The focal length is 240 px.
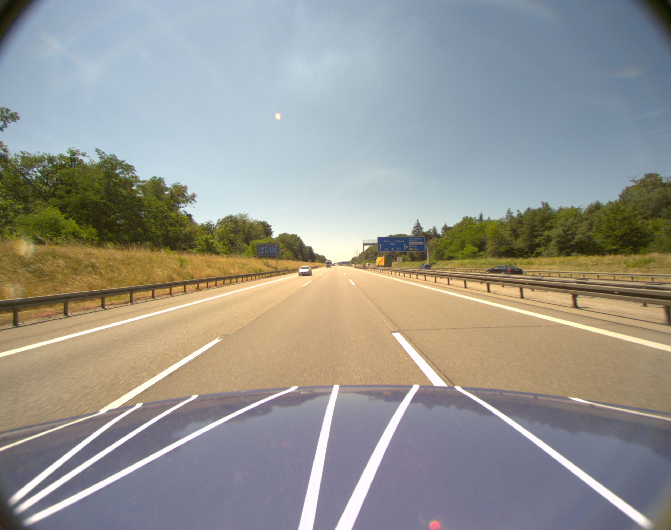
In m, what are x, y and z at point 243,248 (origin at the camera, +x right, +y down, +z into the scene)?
(-30.60, -6.10, 76.96)

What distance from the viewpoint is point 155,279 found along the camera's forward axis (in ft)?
50.1

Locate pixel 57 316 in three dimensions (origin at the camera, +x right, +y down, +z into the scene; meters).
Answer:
(-10.09, 1.77, 8.52)

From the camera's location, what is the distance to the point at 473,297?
1001 cm

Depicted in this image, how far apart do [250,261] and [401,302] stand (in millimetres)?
32470

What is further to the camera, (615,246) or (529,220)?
(529,220)

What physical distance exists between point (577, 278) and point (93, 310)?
1457 centimetres

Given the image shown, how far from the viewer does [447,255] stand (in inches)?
2907

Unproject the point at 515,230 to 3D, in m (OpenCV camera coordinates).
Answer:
(43.49, -9.08, 57.26)

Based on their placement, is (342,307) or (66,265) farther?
(66,265)

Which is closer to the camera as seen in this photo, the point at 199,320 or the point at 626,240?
the point at 199,320

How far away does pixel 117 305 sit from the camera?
35.2ft

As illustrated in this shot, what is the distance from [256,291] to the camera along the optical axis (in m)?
15.7

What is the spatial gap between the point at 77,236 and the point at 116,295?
18.4m

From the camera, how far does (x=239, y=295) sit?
44.9ft

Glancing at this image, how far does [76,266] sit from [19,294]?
399 cm

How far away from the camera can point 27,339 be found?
19.8 ft

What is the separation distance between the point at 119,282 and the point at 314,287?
36.2 ft

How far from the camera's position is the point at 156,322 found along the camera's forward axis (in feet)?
24.9

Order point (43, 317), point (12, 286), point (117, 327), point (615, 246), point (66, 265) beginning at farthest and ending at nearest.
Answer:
1. point (615, 246)
2. point (66, 265)
3. point (12, 286)
4. point (43, 317)
5. point (117, 327)

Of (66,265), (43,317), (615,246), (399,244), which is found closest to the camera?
(43,317)

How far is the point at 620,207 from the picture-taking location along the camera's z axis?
39.6 m

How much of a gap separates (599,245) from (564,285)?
49.9 meters
